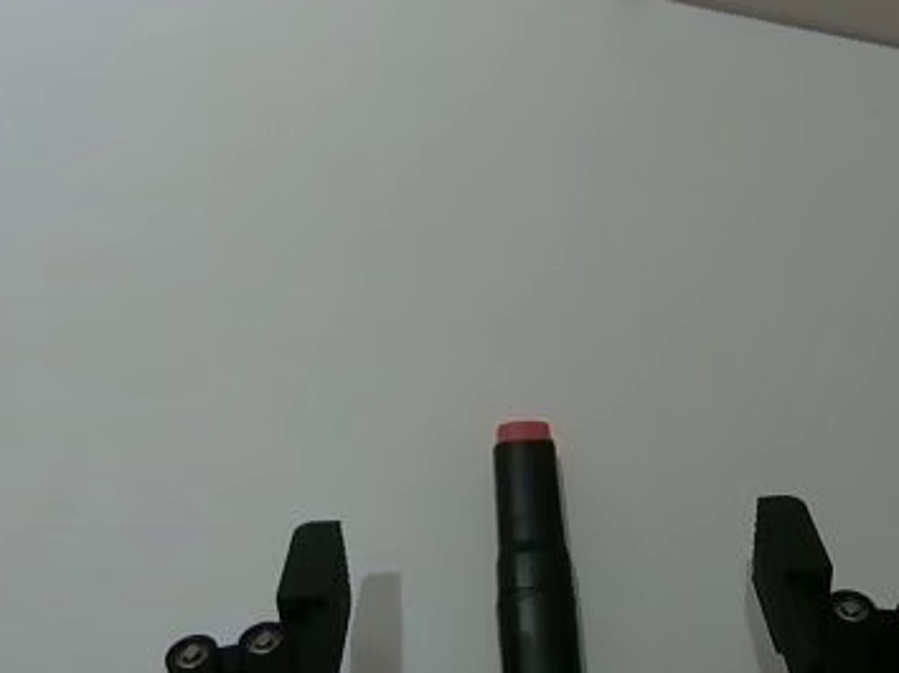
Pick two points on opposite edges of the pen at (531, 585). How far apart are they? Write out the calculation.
True span: about 1.5 cm
Endpoints: (498, 589), (572, 582)
Span in the image = sqrt((572 - 498)^2 + (589 - 582)^2) = 74 px
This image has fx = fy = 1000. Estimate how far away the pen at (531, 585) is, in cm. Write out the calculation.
Depth = focal length * true span / span in the image = 1000 * 1.5 / 74 = 20.3 cm
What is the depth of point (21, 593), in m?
0.220
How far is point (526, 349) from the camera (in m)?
0.259
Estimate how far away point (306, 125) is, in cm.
29.6
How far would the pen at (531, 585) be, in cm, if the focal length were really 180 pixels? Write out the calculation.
Depth = focal length * true span / span in the image = 180 * 1.5 / 74 = 3.6 cm
